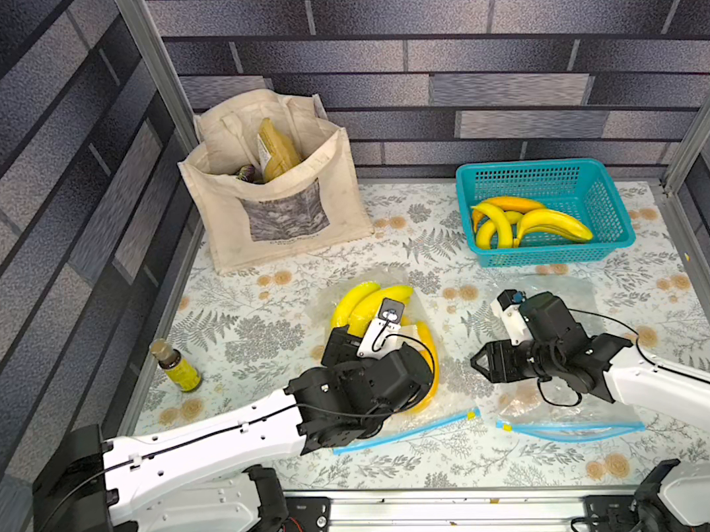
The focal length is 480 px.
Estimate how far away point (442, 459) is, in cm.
81.8
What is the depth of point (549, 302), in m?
0.690
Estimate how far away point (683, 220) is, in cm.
122.1
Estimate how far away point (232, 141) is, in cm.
101.7
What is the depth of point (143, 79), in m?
0.971
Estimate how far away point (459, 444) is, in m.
0.831
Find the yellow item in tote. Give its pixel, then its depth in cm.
(284, 154), 95.7 cm
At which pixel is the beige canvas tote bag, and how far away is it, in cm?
(320, 203), 98.6 cm
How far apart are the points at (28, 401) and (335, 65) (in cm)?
78.2
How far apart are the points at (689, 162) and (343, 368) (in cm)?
99.8
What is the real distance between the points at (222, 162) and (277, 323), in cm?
36.5
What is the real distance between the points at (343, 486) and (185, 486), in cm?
39.1
